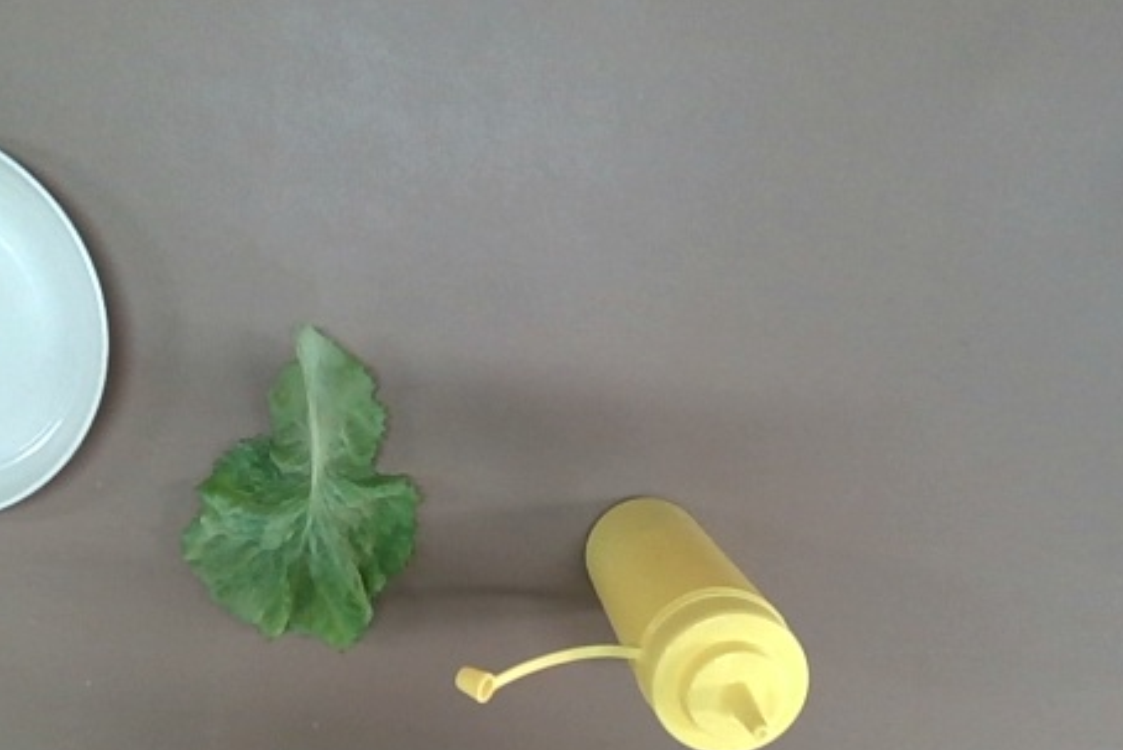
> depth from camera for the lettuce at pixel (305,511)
50 centimeters
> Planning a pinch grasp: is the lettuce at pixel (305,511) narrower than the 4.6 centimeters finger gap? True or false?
False
